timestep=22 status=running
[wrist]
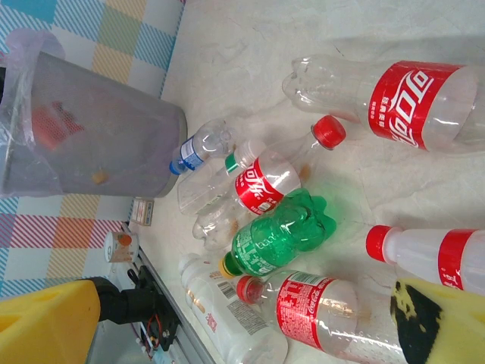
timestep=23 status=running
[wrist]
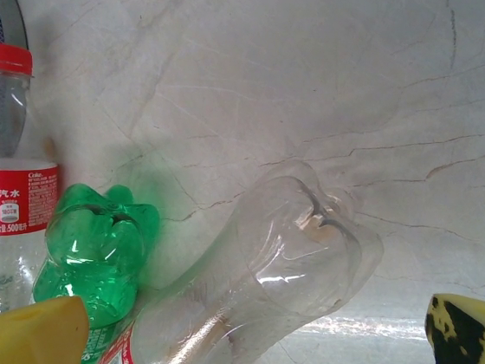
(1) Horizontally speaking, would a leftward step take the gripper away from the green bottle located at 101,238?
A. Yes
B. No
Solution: B
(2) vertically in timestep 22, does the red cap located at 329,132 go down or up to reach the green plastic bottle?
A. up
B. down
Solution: B
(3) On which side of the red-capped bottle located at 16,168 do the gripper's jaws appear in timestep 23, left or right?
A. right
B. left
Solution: A
